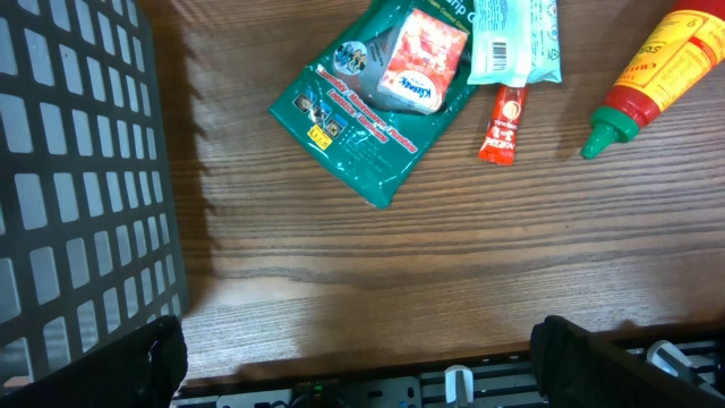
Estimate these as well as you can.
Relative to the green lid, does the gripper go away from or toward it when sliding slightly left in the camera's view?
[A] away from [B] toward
A
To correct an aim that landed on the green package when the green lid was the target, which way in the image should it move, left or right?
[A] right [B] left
A
